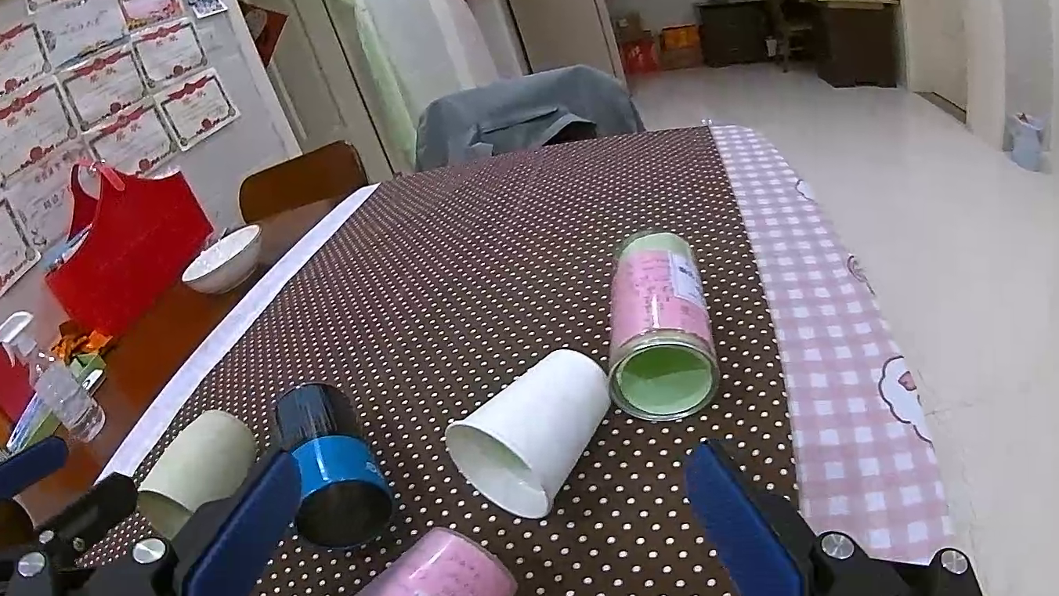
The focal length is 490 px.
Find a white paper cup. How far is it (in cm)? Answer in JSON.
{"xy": [518, 449], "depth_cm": 23.4}
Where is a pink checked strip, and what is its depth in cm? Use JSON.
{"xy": [866, 466], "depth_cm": 20.8}
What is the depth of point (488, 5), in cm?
278.6
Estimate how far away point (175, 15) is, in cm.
107.1
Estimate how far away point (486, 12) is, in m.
2.713
